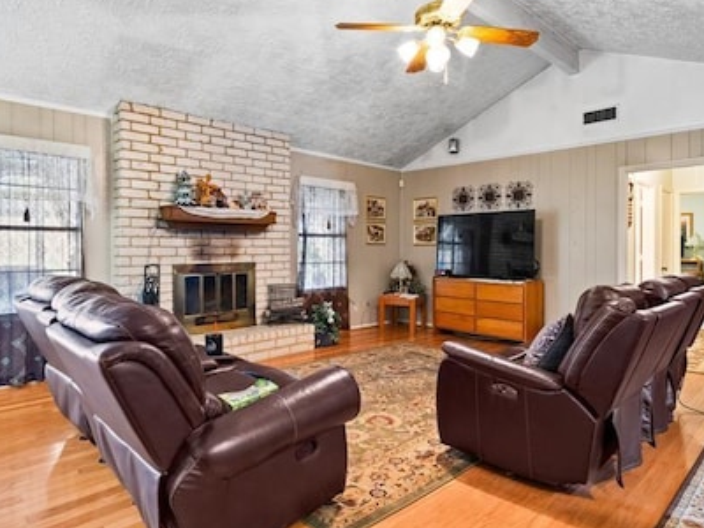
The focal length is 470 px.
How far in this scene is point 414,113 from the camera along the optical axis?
6182 millimetres

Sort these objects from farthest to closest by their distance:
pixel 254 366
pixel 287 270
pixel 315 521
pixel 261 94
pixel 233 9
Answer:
1. pixel 287 270
2. pixel 261 94
3. pixel 233 9
4. pixel 254 366
5. pixel 315 521

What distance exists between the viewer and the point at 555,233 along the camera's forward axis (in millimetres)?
6063

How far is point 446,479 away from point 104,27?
13.1ft

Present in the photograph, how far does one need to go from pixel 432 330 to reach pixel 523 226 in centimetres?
201

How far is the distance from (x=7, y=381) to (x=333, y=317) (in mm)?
3363

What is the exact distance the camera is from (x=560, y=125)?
591 cm

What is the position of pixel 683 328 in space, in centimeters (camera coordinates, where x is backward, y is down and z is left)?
(-291, 39, -202)

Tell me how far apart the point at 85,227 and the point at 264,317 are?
7.15ft

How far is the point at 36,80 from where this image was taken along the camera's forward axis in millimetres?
3972

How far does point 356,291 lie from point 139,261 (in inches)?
129

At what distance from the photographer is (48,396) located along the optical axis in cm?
389

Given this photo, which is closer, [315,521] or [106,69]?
[315,521]

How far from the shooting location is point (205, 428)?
5.58ft

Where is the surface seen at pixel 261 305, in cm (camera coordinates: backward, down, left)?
(-568, 50, 110)

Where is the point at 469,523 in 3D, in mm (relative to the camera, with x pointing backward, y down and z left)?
(-2117, 1160, -520)

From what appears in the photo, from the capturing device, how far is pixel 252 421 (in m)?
1.76

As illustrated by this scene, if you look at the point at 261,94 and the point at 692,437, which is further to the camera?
the point at 261,94

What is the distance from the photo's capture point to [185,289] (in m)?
5.02

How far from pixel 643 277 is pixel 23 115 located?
7.74m

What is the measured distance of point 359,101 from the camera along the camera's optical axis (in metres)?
5.56

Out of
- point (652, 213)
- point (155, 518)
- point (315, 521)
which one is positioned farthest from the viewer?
point (652, 213)
